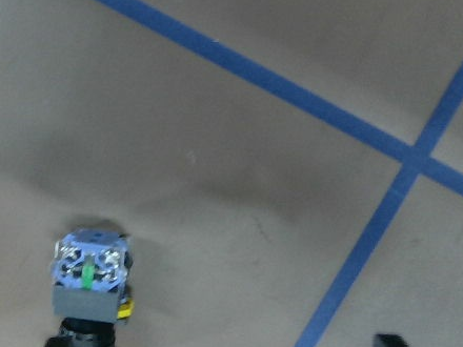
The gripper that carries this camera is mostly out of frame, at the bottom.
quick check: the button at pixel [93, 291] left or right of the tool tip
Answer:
left
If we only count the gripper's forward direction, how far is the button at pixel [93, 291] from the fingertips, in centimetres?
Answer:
6.7cm
